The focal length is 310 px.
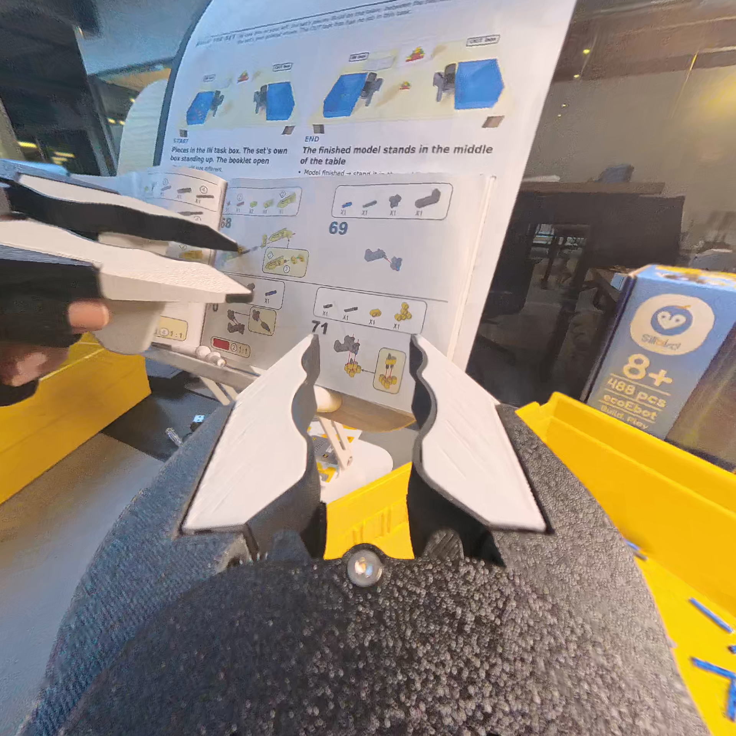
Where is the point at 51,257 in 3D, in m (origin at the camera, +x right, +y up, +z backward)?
(-0.124, 0.043, -0.121)

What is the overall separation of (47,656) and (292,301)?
287mm

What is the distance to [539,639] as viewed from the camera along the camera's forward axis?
4.4cm

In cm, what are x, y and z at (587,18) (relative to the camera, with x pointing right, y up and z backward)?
(181.2, 289.4, -255.5)

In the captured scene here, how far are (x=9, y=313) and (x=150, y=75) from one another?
6124mm

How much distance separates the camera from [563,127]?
8.845 ft

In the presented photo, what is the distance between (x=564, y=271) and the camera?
2848mm

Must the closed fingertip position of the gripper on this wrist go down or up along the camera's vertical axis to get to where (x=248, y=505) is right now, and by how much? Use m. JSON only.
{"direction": "down", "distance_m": 0.043}

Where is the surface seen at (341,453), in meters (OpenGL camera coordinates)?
(-0.027, -0.086, -0.308)

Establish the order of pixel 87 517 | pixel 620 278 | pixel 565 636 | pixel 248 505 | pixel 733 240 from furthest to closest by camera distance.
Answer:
pixel 733 240, pixel 620 278, pixel 87 517, pixel 248 505, pixel 565 636

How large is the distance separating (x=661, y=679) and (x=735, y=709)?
273mm

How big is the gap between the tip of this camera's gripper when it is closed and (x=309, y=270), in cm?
7.7

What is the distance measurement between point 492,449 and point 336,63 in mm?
253

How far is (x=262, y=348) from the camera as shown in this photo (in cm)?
21.1

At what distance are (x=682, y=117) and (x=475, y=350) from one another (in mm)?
2657

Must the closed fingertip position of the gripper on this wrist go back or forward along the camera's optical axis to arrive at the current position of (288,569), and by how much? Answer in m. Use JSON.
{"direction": "back", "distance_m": 0.102}

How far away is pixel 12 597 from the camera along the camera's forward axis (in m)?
0.24

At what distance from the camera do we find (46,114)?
4535mm

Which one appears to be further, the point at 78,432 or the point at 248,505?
the point at 78,432

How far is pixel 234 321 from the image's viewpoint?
0.720 ft

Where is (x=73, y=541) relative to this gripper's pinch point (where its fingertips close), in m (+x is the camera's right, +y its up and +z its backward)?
(-0.261, -0.169, -0.121)

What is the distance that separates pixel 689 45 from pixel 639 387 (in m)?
4.10

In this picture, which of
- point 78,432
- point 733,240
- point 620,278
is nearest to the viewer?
point 78,432

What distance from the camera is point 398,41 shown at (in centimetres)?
18.4

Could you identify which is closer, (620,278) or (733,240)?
(620,278)

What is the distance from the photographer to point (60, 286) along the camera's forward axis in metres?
0.13

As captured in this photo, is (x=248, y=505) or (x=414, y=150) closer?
(x=248, y=505)
